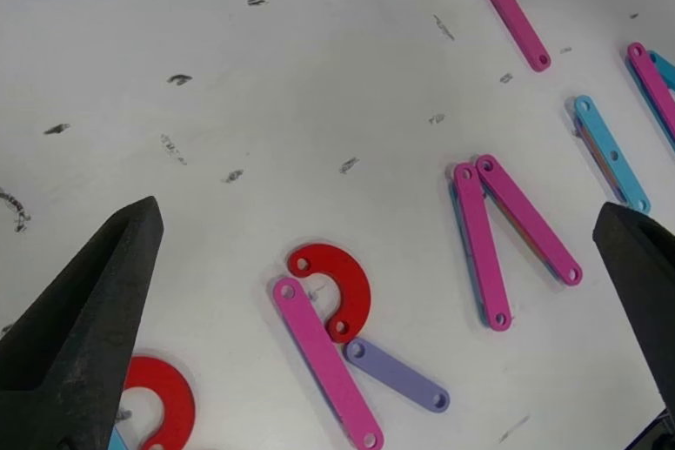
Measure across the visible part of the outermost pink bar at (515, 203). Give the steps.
Actual size ≈ 13.2 cm
Edges: (478, 157), (578, 283)
Size in pixels = sqrt((578 - 478)^2 + (283 - 157)^2) = 161 px
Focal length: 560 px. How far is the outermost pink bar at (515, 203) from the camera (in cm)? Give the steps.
Depth = focal length * actual size / size in pixels = 560 * 13.2 / 161 = 45.9 cm
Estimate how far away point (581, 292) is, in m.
0.46
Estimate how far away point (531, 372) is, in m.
0.43
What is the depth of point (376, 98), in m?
0.43
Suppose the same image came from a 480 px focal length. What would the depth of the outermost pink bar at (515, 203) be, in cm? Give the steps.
Depth = focal length * actual size / size in pixels = 480 * 13.2 / 161 = 39.4 cm
